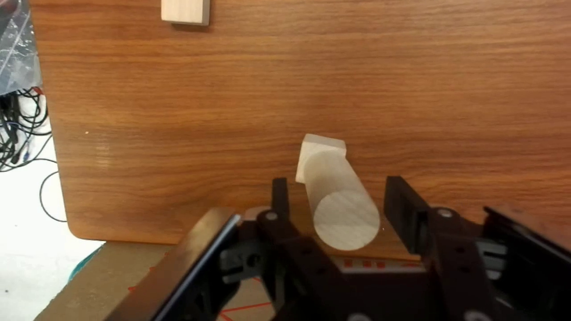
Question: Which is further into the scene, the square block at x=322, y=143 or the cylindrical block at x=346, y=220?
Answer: The square block

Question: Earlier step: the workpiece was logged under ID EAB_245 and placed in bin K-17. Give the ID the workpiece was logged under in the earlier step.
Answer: EAB_245

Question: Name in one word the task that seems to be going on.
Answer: Stacking

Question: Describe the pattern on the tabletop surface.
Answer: Brown wood grain

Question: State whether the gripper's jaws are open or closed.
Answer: The gripper's jaws are open.

